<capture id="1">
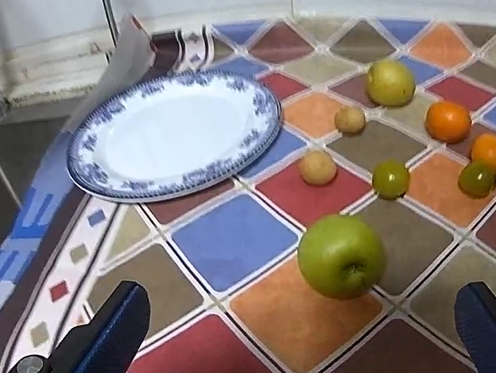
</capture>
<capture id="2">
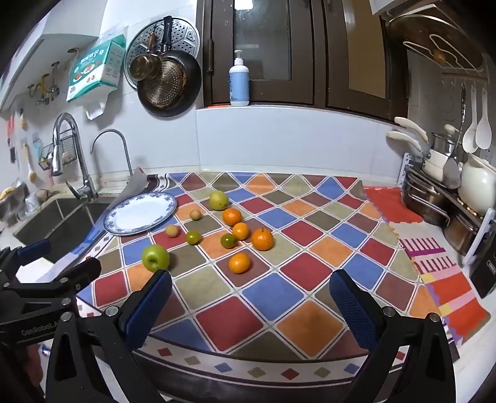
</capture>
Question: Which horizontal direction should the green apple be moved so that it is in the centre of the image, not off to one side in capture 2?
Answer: Right

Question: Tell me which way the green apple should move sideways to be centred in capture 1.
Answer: Left

